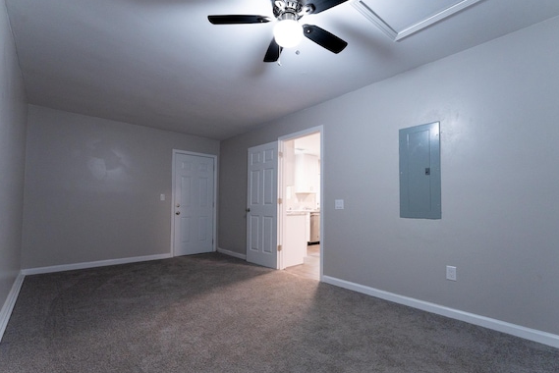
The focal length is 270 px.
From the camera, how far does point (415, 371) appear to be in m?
1.70

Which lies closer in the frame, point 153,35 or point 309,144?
point 153,35

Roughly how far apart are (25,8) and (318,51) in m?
2.40

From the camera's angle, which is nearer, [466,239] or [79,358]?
[79,358]

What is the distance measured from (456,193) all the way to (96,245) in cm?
539

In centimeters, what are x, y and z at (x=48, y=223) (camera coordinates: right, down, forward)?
(-361, 58, 428)

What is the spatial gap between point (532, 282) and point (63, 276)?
18.4 feet

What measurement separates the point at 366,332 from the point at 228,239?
3.99 m

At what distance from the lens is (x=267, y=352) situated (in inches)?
76.3

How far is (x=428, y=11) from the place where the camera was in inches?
82.2

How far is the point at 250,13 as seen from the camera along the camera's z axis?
2197 mm

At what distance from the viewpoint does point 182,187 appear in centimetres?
568

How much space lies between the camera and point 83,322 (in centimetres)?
245

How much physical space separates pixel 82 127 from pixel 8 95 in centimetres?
231

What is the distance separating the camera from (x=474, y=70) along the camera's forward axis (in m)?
2.52

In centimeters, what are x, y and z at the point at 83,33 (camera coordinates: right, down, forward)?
(-174, -136, 247)

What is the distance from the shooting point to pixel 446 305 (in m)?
2.57

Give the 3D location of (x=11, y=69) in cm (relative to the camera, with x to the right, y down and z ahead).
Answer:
(-247, -108, 257)

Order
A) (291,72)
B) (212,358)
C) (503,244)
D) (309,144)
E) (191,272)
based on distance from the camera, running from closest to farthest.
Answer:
(212,358), (503,244), (291,72), (191,272), (309,144)

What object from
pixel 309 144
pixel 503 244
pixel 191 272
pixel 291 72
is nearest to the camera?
pixel 503 244

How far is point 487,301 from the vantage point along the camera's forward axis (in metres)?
2.33

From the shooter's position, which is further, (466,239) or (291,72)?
(291,72)

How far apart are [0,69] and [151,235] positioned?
3638 mm
